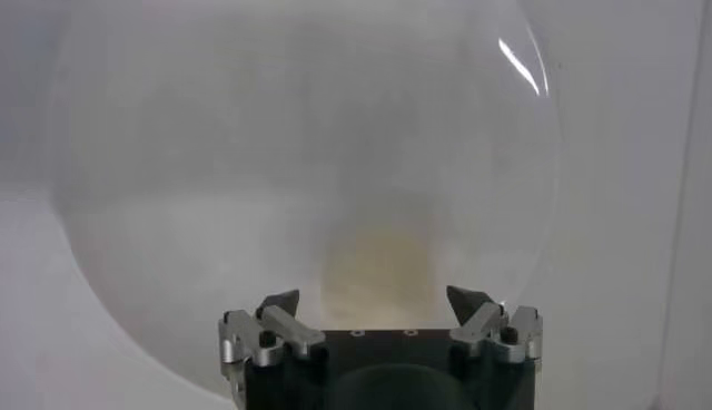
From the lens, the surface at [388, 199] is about 25.3 cm away.
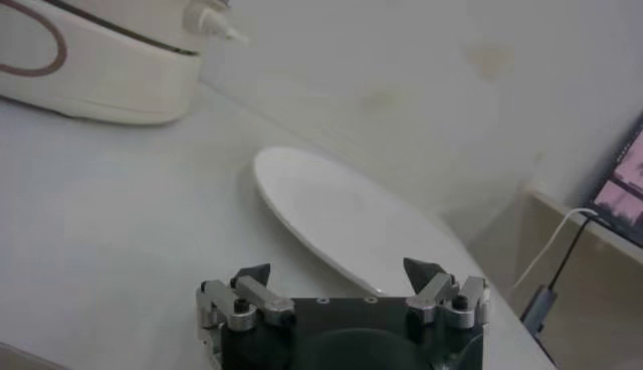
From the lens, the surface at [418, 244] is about 45.9 cm away.
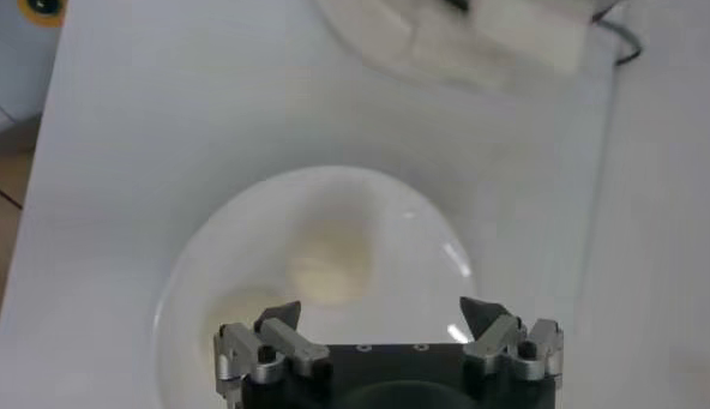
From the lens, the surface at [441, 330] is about 41.0 cm away.
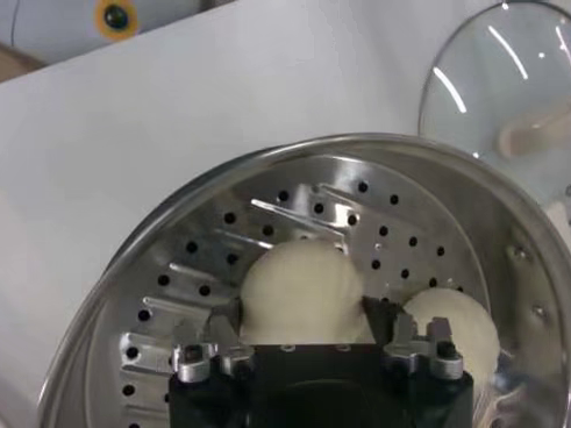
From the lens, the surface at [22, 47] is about 78.4 cm away.
